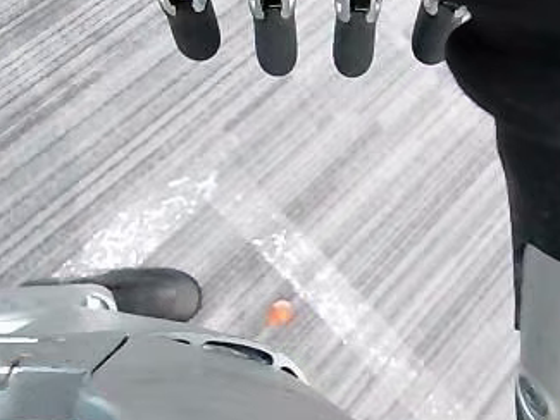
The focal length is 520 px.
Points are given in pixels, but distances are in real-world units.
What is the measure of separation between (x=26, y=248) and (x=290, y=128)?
312 mm

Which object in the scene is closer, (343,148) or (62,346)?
(62,346)

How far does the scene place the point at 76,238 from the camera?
0.57 metres

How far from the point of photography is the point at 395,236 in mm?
645

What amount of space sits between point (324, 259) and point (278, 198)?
0.298 feet

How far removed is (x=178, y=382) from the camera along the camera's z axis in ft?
0.52

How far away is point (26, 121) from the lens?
1.884 ft

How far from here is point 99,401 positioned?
14.6 cm

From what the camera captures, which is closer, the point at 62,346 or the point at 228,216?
the point at 62,346

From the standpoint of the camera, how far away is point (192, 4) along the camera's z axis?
159mm

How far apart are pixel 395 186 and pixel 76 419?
544 mm

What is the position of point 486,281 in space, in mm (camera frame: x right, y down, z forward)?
(275, 94, 670)

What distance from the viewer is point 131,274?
58.1cm

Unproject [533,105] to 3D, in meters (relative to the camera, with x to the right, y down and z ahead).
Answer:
(0.029, -0.012, 0.057)

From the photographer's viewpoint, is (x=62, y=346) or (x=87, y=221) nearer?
(x=62, y=346)

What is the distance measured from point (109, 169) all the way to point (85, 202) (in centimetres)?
4.3

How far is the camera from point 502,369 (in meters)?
0.66

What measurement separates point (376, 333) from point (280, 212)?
0.19 meters

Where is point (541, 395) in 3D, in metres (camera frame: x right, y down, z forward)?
(0.045, 0.031, 0.086)

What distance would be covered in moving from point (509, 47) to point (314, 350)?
577mm

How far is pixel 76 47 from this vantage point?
0.59 metres
